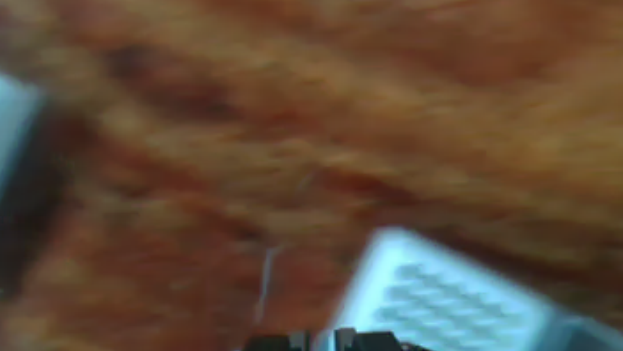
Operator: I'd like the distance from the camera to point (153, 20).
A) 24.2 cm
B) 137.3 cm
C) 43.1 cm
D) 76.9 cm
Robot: C) 43.1 cm
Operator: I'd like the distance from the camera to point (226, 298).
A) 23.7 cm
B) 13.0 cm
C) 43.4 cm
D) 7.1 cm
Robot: C) 43.4 cm
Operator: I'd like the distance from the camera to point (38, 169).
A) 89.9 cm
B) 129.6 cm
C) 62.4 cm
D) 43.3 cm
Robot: D) 43.3 cm
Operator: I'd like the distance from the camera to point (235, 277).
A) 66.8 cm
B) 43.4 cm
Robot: B) 43.4 cm
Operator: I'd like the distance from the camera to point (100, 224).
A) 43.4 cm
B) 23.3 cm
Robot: A) 43.4 cm
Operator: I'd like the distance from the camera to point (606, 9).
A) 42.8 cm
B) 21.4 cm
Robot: A) 42.8 cm
